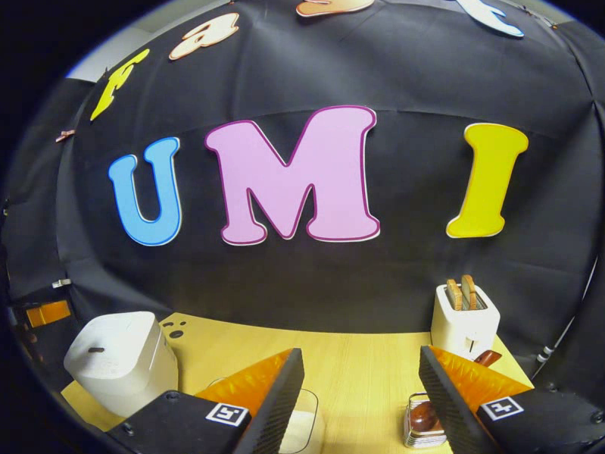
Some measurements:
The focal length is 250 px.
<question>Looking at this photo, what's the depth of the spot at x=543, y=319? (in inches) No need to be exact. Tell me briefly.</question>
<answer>Roughly 15 in from the viewpoint.</answer>
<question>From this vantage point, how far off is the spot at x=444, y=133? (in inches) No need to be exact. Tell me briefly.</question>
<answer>15 in from the camera.</answer>
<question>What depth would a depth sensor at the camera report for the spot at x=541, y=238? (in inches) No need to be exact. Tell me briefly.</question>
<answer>15 in or so.</answer>
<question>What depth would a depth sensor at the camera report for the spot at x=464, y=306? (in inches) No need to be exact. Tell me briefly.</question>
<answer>17 in, roughly.</answer>
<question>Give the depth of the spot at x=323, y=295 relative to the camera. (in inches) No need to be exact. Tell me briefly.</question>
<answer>The depth is 23 in.</answer>
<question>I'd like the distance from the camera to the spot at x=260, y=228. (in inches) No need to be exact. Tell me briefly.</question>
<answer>Looks like 21 in.</answer>
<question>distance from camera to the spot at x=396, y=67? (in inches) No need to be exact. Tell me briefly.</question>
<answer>Depth: 15 in.</answer>
